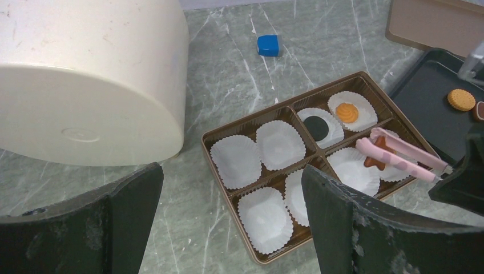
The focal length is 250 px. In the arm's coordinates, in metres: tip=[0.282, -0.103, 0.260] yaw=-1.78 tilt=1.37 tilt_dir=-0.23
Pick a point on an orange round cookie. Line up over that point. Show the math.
Orange round cookie: pixel (347, 111)
Spot straight below the gripper: (225, 227)
Gap right in the image ≈ 0.216 m
Gap up in the image ≈ 0.203 m
Image right, in the arm's axes = (cos(yaw), sin(yaw)) = (cos(-1.78), sin(-1.78)) = (-0.208, -0.978)
Image up, in the arm's axes = (-sin(yaw), cos(yaw)) = (0.978, -0.208)
Move = gap right × image right + gap up × image up = 0.216 × (-0.208, -0.978) + 0.203 × (0.978, -0.208) = (0.154, -0.253) m
Goal = tip + move = (0.282, -0.103) + (0.154, -0.253) = (0.436, -0.356) m
Distance to move = √(0.154² + (-0.253)²) = 0.296 m
Lined up before the move (within 0.02 m)? 0.296 ≥ 0.02, so no
